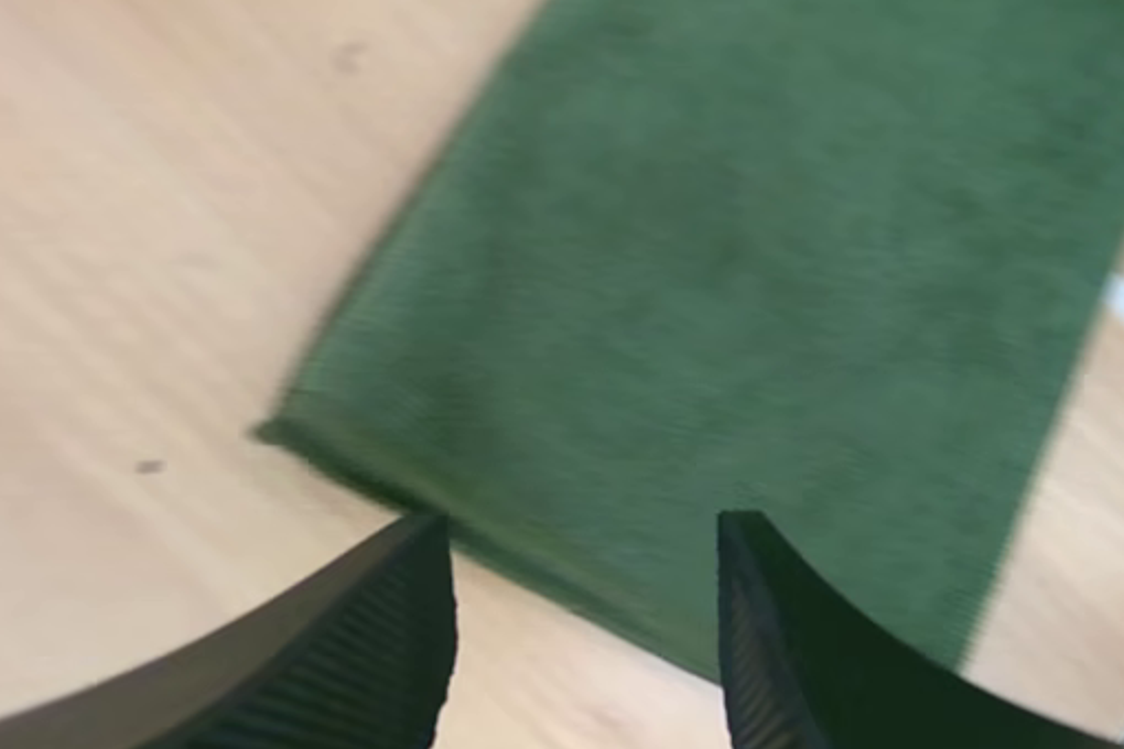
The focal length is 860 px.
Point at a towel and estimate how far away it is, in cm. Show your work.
Location: (838, 232)
Endpoints: (517, 44), (1104, 285)
Apparent span = √((1104 − 517)² + (285 − 44)²) = 635 px
True span ≈ 20.0 cm
Distance = focal length × true span ÷ apparent span = 860 × 20.0 ÷ 635 = 27.1 cm
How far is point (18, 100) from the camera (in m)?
0.21
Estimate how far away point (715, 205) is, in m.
0.25
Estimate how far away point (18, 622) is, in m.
0.20
